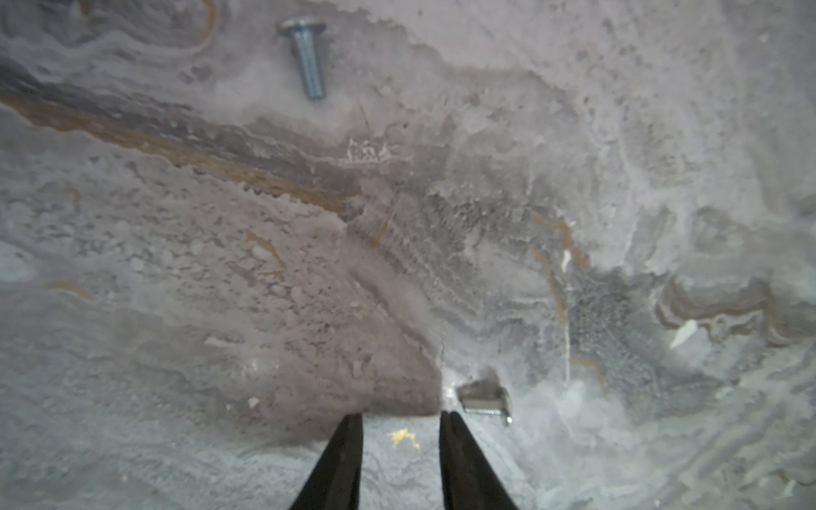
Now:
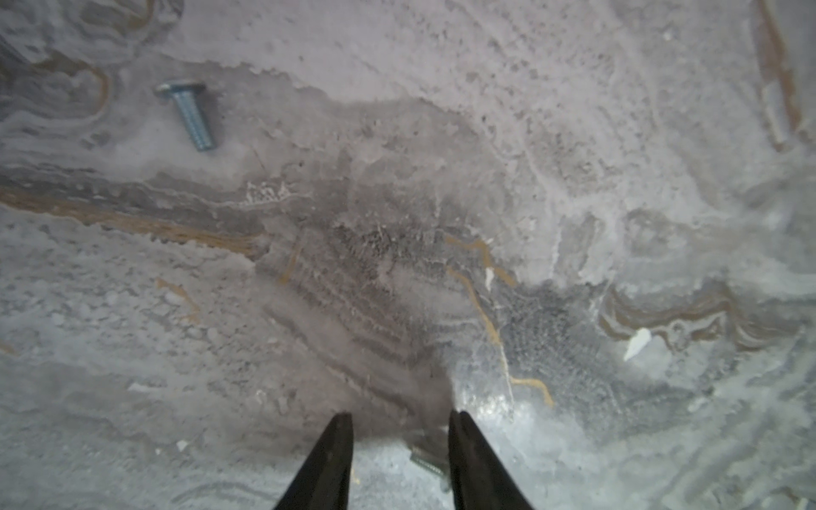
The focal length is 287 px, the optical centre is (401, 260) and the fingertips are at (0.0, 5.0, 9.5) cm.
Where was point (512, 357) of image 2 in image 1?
[575, 338]
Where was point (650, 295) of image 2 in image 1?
[703, 289]
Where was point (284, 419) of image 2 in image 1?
[356, 383]
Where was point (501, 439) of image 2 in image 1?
[553, 414]
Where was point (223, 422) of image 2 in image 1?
[296, 381]
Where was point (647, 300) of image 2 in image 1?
[700, 294]
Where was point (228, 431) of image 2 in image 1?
[301, 391]
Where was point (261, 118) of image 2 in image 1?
[372, 71]
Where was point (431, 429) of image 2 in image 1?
[490, 400]
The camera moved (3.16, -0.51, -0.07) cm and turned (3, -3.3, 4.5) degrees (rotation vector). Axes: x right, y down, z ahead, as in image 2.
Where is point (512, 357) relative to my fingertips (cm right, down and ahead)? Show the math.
Same point in image 1: (575, 338)
Lens distortion: small
Without the rotation = (575, 338) rotated by (-3, 3.3, -4.5) degrees = (608, 342)
Disparity in x = 608 − 512 = 96 px
Pixels from centre = 608 − 401 = 207 px
Depth = (focal length × move right − pixels from centre × move ahead) / disparity = (287 × 3.16 − 207 × (-0.07)) / 96 = (906.92 − (-14.49)) / 96 = 921.41 / 96 = 9.6 cm
Right of the camera ≈ 3.7 cm
Down from the camera ≈ 3.0 cm
From the fingertips = (right, down, depth) − fingertips = (3.7, 3.0, 9.6) − (0.0, 5.0, 9.5) = (3.7, -2.0, 0.1) cm
Is that point where the fingertips would close? maybe
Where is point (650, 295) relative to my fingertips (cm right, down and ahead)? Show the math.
Same point in image 1: (703, 289)
Lens distortion: small
Without the rotation = (703, 289) rotated by (-3, 3.3, -4.5) degrees = (744, 280)
Disparity in x = 744 − 650 = 94 px
Pixels from centre = 744 − 401 = 343 px
Depth = (focal length × move right − pixels from centre × move ahead) / disparity = (287 × 3.16 − 343 × (-0.07)) / 94 = (906.92 − (-24.01)) / 94 = 930.93 / 94 = 9.9 cm
Right of the camera = (x − centre x) × depth / focal length = (650 − 401) × 9.9 / 287 = 8.6 cm
Down from the camera = (y − centre y) × depth / focal length = (295 − 260) × 9.9 / 287 = 1.2 cm
From the fingertips = (right, down, depth) − fingertips = (8.6, 1.2, 9.9) − (0.0, 5.0, 9.5) = (8.6, -3.8, 0.4) cm
Is that point where the fingertips would close? no
